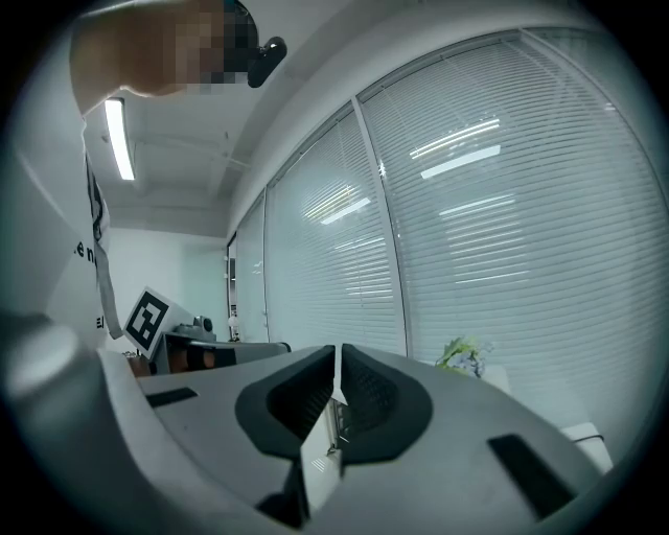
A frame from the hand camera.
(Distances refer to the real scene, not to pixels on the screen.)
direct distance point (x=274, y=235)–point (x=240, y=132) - 1.64 m
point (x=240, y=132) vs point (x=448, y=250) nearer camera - point (x=448, y=250)
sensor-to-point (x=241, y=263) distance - 1.70 m
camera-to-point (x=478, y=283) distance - 0.33 m
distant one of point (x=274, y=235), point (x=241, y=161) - point (x=241, y=161)
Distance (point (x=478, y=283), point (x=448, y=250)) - 0.12 m
